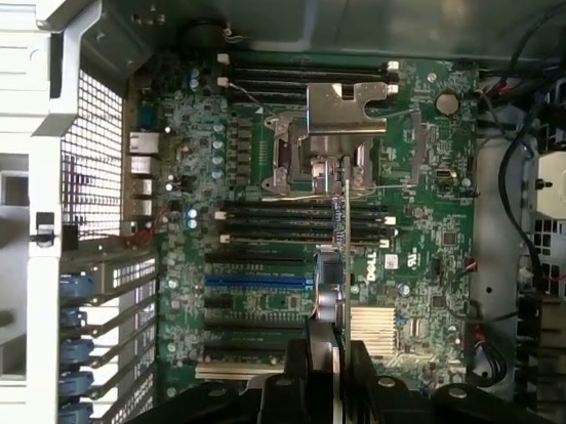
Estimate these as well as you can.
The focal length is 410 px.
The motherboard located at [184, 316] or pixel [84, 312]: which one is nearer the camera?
Pixel [84, 312]
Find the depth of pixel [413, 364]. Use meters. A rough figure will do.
0.36 m
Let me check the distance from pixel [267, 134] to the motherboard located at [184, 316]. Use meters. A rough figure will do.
0.18 m
